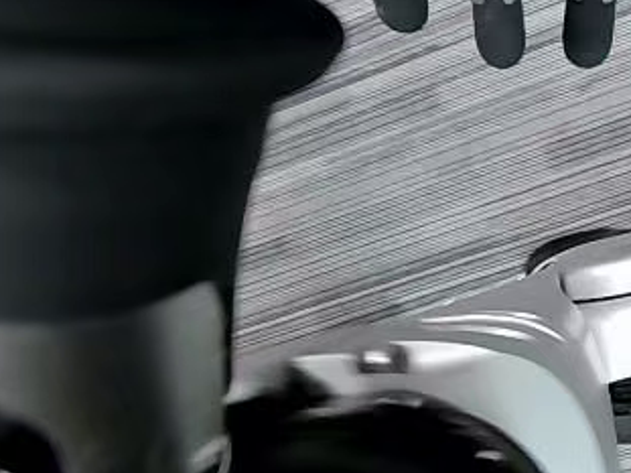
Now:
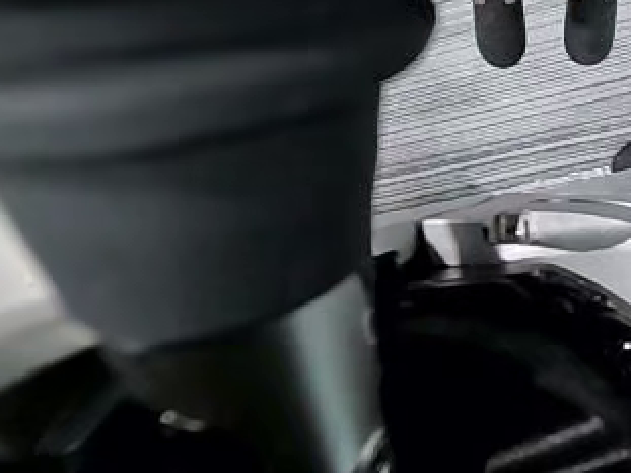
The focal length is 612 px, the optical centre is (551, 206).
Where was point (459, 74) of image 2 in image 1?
[373, 193]
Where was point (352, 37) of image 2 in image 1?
on the gripper
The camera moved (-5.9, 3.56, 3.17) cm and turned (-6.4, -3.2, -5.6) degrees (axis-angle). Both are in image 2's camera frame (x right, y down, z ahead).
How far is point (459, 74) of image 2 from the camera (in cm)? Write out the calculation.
In image 1: (373, 193)
Lens distortion: small
Corrected for the turn = (373, 193) rotated by (6.4, 3.2, 5.6) degrees = (413, 109)
Parallax in x = 413 − 459 = -46 px
Pixels from centre = 413 − 551 = -138 px
Depth = (focal length × move right − pixels from centre × move ahead) / parallax = (612 × (-5.9) − (-138) × 3.17) / (-46) = (-3610.8 − (-437.46)) / (-46) = -3173.34 / (-46) = 69.0 cm
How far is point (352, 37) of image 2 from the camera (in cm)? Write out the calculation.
In image 1: it moves with the camera, so can't triangulate
Depth by eye ≈ 5.7 cm
